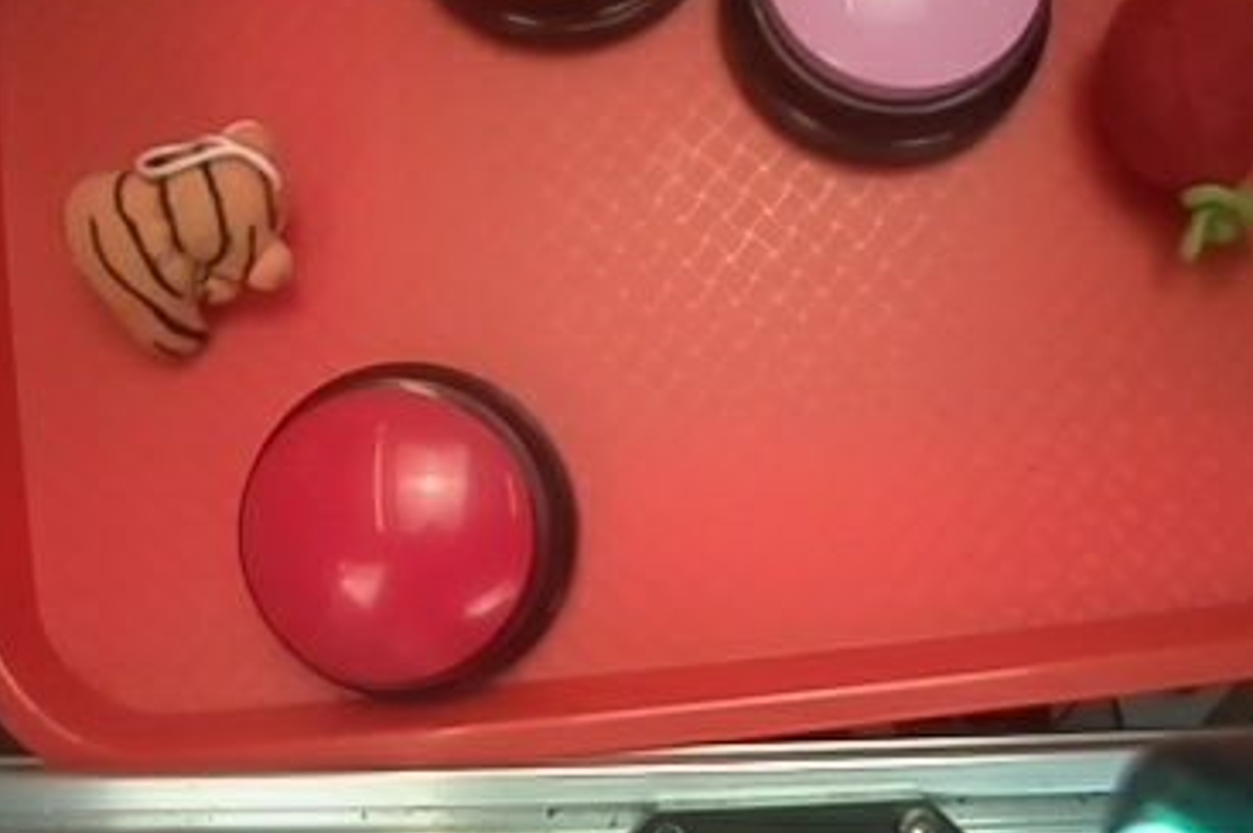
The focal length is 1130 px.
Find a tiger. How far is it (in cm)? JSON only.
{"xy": [175, 244], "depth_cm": 27.4}
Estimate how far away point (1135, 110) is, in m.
0.289
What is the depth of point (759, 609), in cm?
30.2
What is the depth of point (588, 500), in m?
0.301
